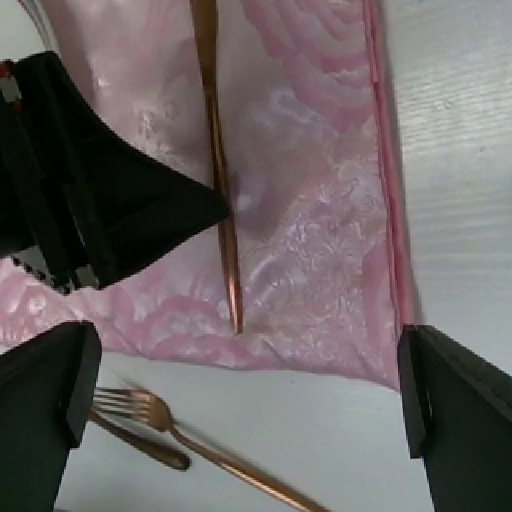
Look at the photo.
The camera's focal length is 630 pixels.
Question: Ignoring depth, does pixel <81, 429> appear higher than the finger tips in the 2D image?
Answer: No

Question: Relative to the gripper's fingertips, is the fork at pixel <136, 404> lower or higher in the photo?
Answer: Lower

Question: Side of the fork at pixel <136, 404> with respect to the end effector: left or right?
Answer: Left

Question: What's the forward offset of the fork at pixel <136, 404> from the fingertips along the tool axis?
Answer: 0.124 m

